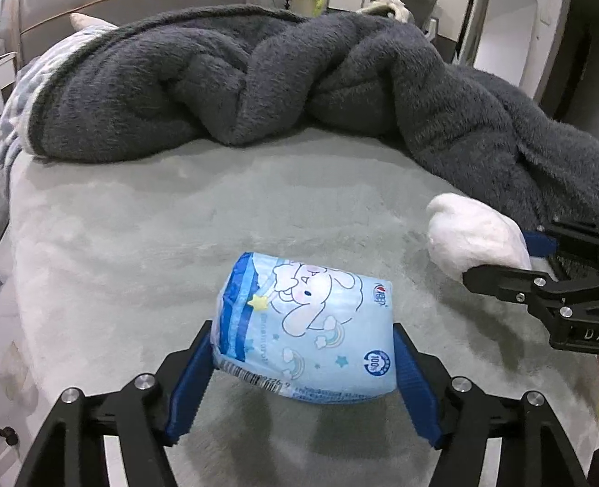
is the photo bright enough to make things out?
yes, it's evenly lit and the main objects are easy to see.

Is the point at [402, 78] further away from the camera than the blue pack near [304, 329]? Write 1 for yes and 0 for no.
1

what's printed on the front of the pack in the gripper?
a white cartoon character with long floppy ears

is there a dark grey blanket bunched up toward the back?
yes, there is

